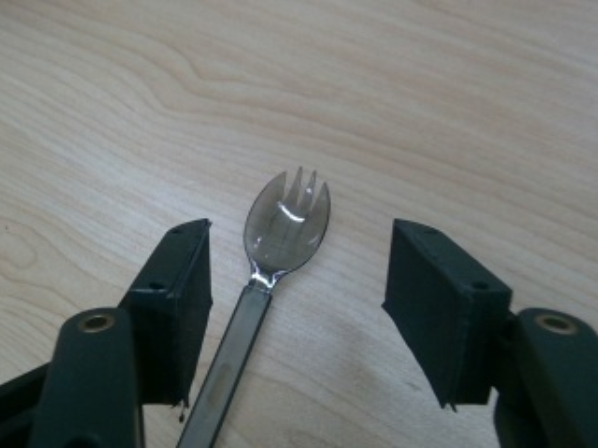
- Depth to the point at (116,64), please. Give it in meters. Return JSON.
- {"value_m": 0.21}
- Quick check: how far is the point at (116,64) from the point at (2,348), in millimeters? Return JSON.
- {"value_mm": 151}
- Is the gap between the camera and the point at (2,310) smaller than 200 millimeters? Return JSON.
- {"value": true}
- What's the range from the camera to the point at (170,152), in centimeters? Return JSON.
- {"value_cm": 19}
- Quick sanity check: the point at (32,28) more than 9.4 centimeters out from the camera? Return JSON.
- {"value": true}
